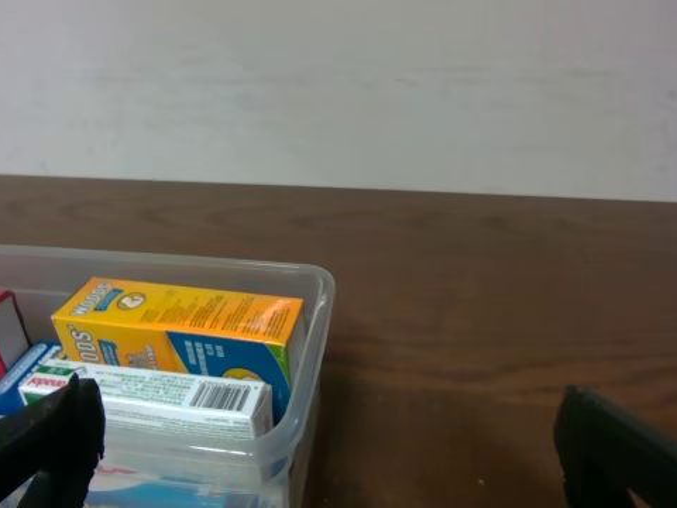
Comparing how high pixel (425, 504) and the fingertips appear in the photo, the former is lower.
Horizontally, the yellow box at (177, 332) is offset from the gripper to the left.
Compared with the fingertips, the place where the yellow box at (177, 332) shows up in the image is higher.
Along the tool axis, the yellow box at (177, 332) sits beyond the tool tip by 129 millimeters.
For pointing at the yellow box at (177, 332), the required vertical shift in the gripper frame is down.
